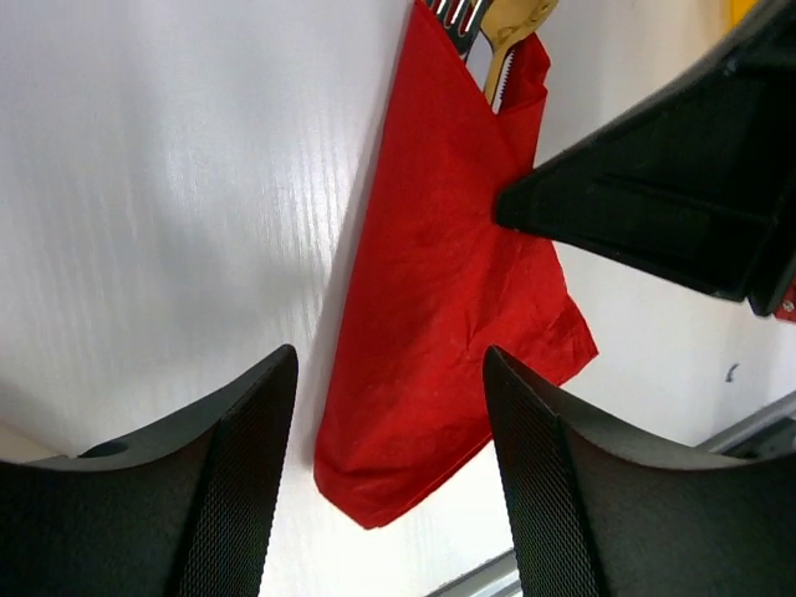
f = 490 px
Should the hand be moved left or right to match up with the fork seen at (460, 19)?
Confirmed: right.
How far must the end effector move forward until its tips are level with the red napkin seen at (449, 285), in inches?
1.4 inches along the approach axis.
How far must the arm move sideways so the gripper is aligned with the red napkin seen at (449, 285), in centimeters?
Roughly 2.2 centimeters to the right for the red napkin seen at (449, 285).
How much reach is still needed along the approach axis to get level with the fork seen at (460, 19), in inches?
About 4.6 inches along the axis.
